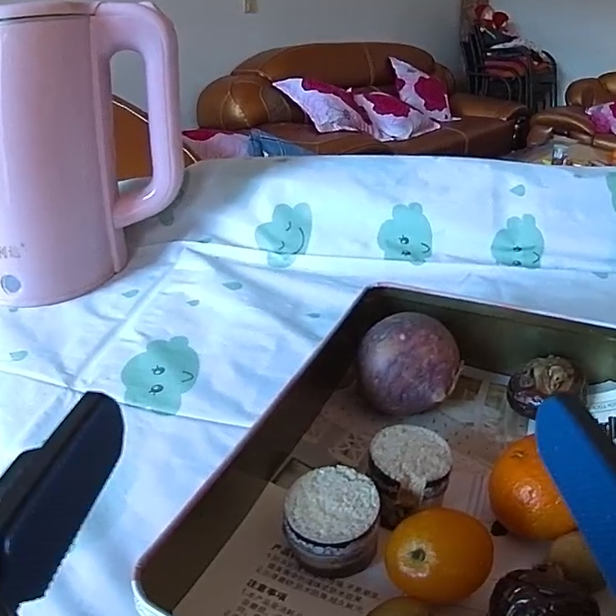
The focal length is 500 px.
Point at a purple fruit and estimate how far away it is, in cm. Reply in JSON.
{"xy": [407, 359], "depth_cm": 21.5}
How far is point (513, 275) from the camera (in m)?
0.36
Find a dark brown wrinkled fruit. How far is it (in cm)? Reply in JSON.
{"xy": [547, 610], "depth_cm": 10.7}
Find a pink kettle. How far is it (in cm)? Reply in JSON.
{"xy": [44, 212], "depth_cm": 31.2}
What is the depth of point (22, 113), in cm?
28.7
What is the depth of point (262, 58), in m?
2.54
